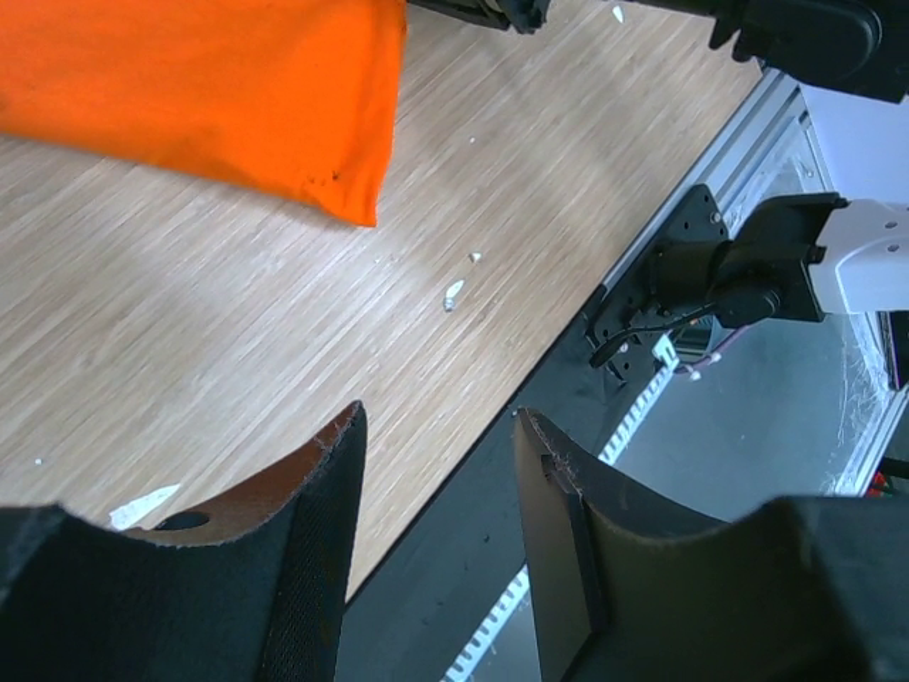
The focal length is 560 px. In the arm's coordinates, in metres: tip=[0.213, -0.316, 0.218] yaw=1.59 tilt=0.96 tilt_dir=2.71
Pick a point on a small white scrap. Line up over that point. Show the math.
Small white scrap: at (124, 517)
Where the gripper would land: (257, 360)
Offset right in the picture ~ -0.070 m
Offset up in the picture ~ -0.081 m
Picture right, in the arm's axes = (cos(yaw), sin(yaw)) = (cos(1.59), sin(1.59)) = (-0.019, 1.000)
Picture up, in the arm's axes = (-sin(yaw), cos(yaw)) = (-1.000, -0.019)
Move = offset right * picture right + offset up * picture up = -0.070 * (-0.019, 1.000) + (-0.081) * (-1.000, -0.019) = (0.082, -0.068) m
Target = tip + move = (0.213, -0.316) + (0.082, -0.068) = (0.295, -0.384) m
Length of the move = sqrt(0.082**2 + (-0.068)**2) = 0.107 m
Lined up before the move (within 0.02 m)? 0.107 >= 0.02, so no
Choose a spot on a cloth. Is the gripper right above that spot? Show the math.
Cloth: at (270, 95)
Where the gripper would land: (257, 360)
Offset right in the picture ~ 0.004 m
Offset up in the picture ~ 0.145 m
Picture right, in the arm's axes = (cos(yaw), sin(yaw)) = (cos(1.59), sin(1.59)) = (-0.019, 1.000)
Picture up, in the arm's axes = (-sin(yaw), cos(yaw)) = (-1.000, -0.019)
Move = offset right * picture right + offset up * picture up = 0.004 * (-0.019, 1.000) + 0.145 * (-1.000, -0.019) = (-0.145, 0.001) m
Target = tip + move = (0.213, -0.316) + (-0.145, 0.001) = (0.068, -0.315) m
Length of the move = sqrt((-0.145)**2 + 0.001**2) = 0.145 m
Lined up (within 0.02 m)? 0.145 >= 0.02, so no
